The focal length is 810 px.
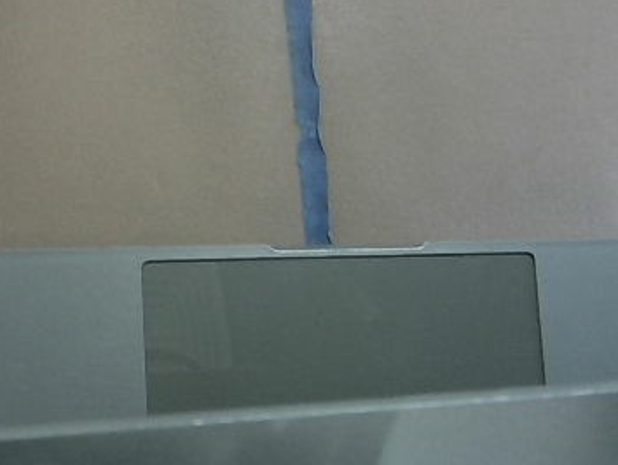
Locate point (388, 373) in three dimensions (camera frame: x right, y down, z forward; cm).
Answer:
(2.6, 4.6, 26.5)

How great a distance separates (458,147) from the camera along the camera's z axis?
29.6 centimetres

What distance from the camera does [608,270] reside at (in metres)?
0.297

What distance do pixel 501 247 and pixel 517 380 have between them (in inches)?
1.79

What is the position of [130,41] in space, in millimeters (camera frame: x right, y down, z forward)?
(-59, -62, 266)

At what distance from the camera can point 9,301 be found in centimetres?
23.2

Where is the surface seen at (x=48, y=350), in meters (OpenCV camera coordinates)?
(-0.077, 0.035, 0.233)

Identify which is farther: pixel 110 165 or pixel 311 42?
pixel 311 42

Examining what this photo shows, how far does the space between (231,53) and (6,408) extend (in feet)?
0.444

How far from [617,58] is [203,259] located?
183 millimetres

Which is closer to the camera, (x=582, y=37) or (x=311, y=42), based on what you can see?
(x=311, y=42)

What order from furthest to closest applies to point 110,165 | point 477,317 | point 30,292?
point 477,317, point 110,165, point 30,292

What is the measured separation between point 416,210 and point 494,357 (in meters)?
0.057

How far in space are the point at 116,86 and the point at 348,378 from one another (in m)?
0.120

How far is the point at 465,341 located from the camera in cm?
27.5

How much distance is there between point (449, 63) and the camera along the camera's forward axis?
301mm

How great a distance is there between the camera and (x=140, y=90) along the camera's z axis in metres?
0.264

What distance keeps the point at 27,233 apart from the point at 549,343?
0.584ft

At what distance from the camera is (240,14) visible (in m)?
0.279

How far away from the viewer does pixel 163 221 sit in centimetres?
25.9

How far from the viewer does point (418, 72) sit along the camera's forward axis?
296mm

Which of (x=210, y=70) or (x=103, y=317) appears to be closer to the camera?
(x=103, y=317)

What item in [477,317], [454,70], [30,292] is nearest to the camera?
[30,292]
